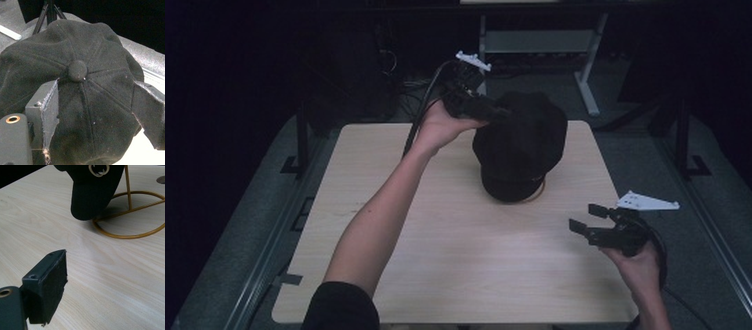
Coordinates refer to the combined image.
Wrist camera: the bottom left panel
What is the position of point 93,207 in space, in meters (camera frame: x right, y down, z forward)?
(0.016, -0.060, 0.222)

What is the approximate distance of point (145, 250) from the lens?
218 millimetres

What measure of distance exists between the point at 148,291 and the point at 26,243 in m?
0.246

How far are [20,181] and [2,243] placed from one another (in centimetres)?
38.8

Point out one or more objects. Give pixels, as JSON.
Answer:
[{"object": "gold wire stand", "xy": [132, 236]}]

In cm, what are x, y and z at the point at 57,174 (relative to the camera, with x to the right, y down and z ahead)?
(-9.2, -27.4, 57.6)

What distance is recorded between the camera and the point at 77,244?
0.887ft

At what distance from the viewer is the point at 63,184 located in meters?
0.486

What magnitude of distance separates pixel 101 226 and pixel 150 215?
3.80 inches

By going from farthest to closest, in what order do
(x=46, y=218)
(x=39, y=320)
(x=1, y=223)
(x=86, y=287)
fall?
(x=1, y=223)
(x=46, y=218)
(x=86, y=287)
(x=39, y=320)

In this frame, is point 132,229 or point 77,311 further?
point 132,229

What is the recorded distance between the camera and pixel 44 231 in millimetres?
328

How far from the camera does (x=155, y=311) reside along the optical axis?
15.6cm

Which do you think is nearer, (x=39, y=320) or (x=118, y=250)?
(x=39, y=320)

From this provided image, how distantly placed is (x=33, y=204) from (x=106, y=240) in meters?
0.276

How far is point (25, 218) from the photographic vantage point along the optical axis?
39.1 centimetres

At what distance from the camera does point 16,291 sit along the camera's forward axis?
6.6 centimetres

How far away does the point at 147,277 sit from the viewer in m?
0.187
